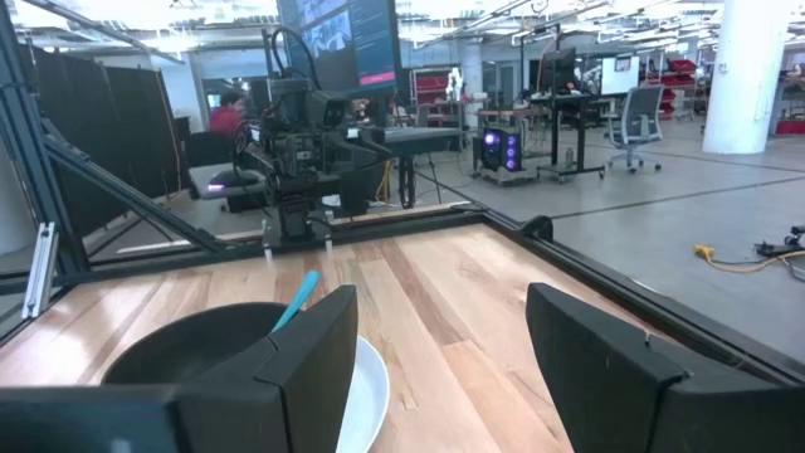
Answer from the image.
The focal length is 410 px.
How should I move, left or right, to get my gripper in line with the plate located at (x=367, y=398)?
It's left for the plate located at (x=367, y=398).

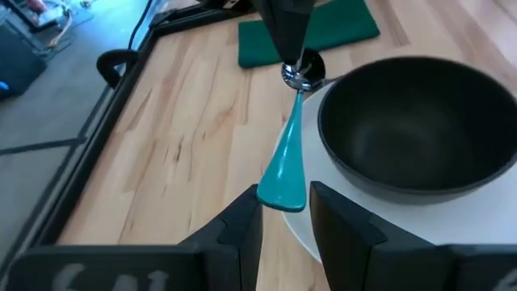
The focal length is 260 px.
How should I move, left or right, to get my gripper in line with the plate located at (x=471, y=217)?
It's right for the plate located at (x=471, y=217).

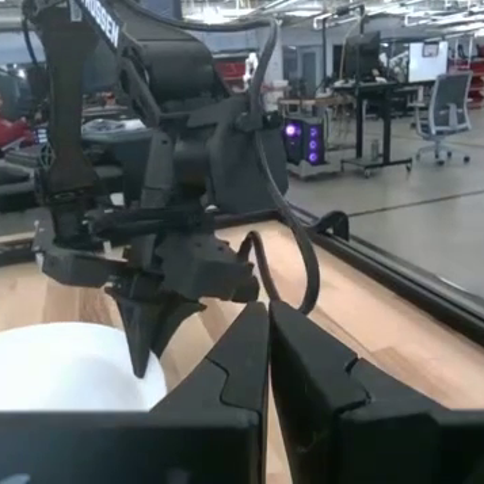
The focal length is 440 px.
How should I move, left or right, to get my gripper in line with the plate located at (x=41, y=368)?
It's left for the plate located at (x=41, y=368).

